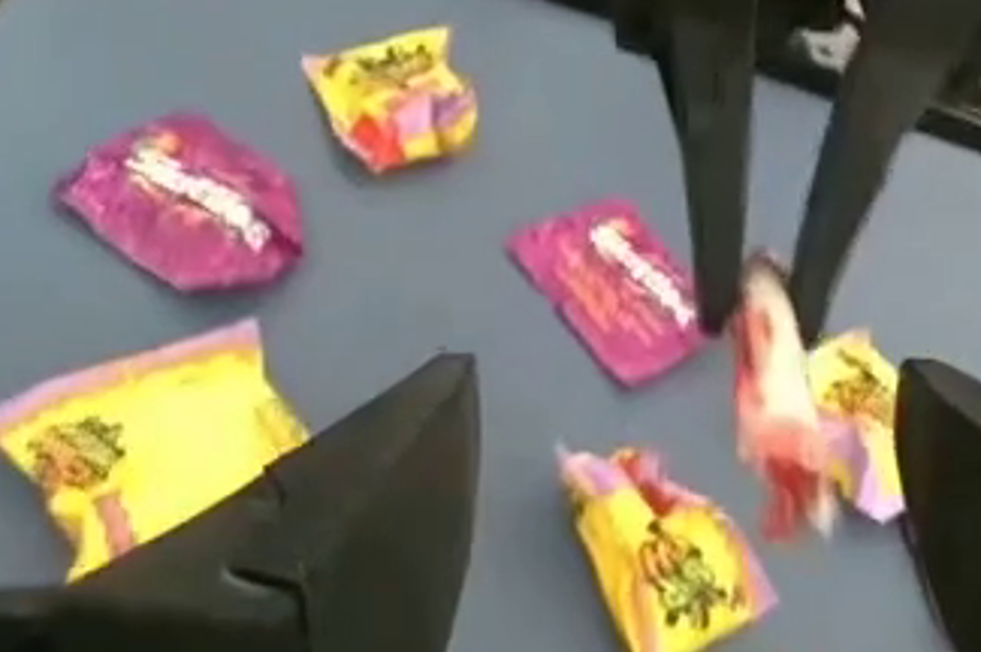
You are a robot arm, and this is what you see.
Relative to the jaws, the side-to-side position of the magenta packet at 179,197 is 16.0 cm to the left.
Along the gripper's pointing direction, the magenta packet at 179,197 lies ahead of the fingertips by 22.7 cm.
